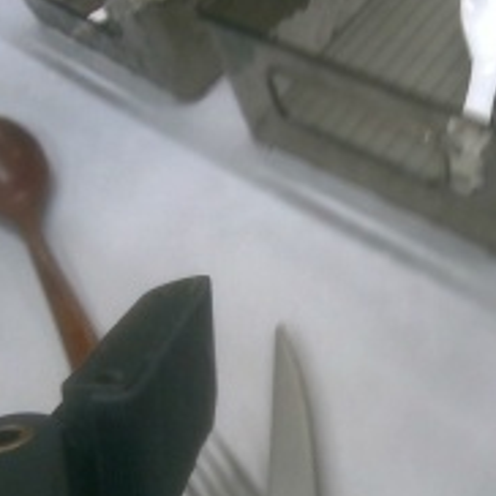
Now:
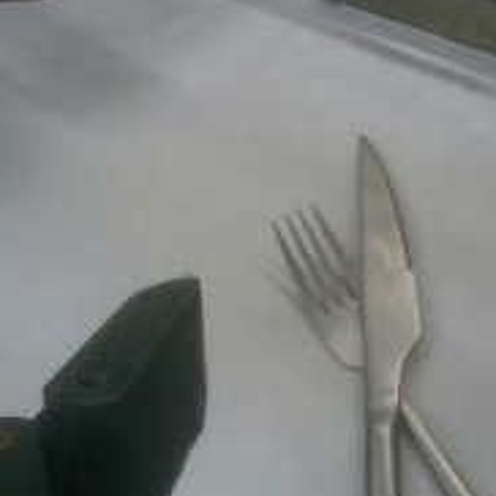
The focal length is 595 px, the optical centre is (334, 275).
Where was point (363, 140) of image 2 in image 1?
[282, 333]
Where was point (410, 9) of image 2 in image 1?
[339, 167]
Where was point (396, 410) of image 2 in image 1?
out of view
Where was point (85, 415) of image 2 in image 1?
on the gripper
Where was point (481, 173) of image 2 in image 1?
[404, 369]
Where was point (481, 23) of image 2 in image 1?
[409, 193]
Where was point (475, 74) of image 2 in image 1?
[406, 242]
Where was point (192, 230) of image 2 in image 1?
hidden
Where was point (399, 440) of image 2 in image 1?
out of view
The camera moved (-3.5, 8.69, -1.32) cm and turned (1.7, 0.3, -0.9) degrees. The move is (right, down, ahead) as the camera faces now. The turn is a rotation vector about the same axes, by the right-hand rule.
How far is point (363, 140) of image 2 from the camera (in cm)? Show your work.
Match in image 1: (282, 333)
Lens distortion: small
Corrected for the turn = (282, 333) rotated by (-1.7, -0.3, 0.9) degrees = (278, 350)
Parallax in y = 350 - 140 = 210 px
Pixels from centre = 350 - 275 = 75 px
Depth = (focal length * move down - pixels from centre * move ahead) / parallax = (595 * 8.69 - 75 * (-1.32)) / 210 = (5170.55 - (-99)) / 210 = 5269.55 / 210 = 25.1 cm
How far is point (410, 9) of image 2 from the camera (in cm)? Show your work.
Match in image 1: (339, 167)
Lens distortion: small
Corrected for the turn = (339, 167) rotated by (-1.7, -0.3, 0.9) degrees = (337, 185)
Parallax in y = 185 - 9 = 176 px
Pixels from centre = 185 - 275 = -90 px
Depth = (focal length * move down - pixels from centre * move ahead) / parallax = (595 * 8.69 - (-90) * (-1.32)) / 176 = (5170.55 - 118.8) / 176 = 5051.75 / 176 = 28.7 cm
